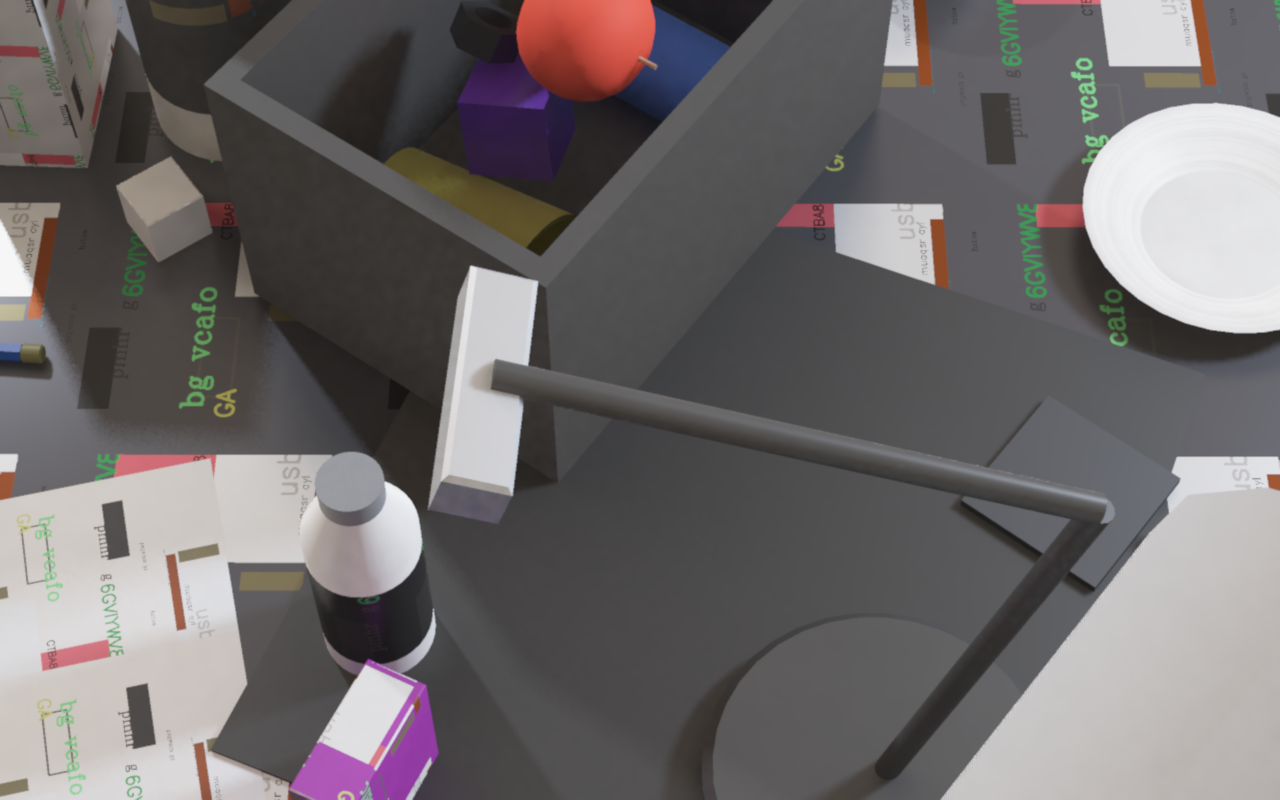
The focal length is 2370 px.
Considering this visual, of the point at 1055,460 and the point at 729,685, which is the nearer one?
the point at 729,685

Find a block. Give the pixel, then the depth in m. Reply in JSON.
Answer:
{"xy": [164, 209], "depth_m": 1.241}

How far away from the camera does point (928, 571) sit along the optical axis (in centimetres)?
116.0

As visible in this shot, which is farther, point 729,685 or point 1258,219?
point 1258,219

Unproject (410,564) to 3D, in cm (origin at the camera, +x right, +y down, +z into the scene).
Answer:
(-10.3, 7.4, 106.1)

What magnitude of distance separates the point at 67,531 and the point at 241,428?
0.101m

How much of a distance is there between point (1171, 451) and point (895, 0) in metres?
0.329

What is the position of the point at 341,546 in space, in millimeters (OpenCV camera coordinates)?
(-131, 64, 1038)

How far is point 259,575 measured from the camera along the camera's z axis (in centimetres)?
116.2

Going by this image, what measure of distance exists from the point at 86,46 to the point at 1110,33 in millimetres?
573

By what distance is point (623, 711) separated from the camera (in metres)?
1.120

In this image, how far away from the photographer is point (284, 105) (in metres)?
1.154

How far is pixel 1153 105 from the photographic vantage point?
1.320m

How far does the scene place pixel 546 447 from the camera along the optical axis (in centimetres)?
116.5

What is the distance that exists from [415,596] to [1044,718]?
63.2cm

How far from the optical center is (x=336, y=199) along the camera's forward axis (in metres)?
1.108

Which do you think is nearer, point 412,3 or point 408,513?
point 408,513

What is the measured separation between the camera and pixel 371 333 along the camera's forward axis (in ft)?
3.920
